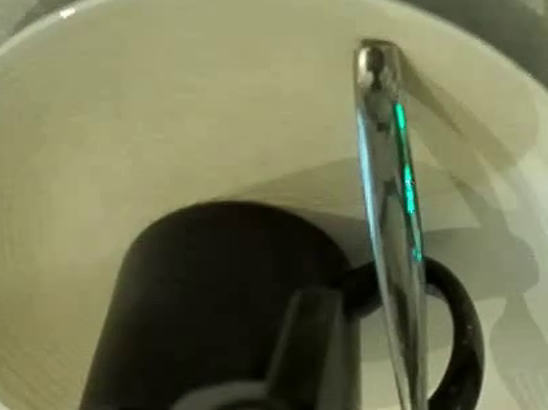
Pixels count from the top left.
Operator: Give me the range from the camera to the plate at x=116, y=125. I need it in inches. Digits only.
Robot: 11.6
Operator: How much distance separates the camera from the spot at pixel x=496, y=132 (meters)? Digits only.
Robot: 0.279
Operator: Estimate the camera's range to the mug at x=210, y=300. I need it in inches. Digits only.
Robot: 11.1
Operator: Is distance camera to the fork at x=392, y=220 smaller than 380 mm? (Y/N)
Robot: Y.
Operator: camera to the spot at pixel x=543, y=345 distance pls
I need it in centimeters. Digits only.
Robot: 32.4
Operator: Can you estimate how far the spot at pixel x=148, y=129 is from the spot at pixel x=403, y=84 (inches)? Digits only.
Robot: 3.0
